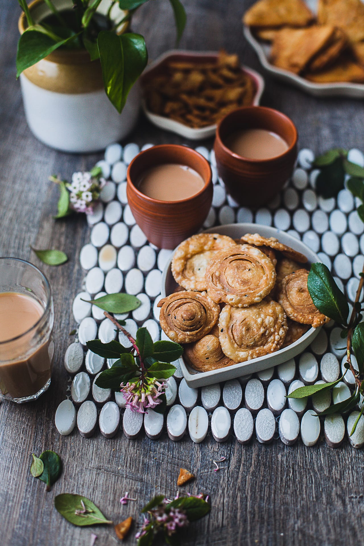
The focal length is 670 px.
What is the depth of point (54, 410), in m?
0.57
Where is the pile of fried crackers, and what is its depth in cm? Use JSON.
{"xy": [198, 90], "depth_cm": 76.8}
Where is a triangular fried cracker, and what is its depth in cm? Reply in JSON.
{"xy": [299, 46], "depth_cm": 78.8}
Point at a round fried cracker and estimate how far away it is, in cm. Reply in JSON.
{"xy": [239, 275], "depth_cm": 56.7}
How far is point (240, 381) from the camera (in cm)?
58.4
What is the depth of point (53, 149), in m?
0.75
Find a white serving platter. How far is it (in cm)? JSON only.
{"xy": [255, 362], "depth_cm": 55.4}
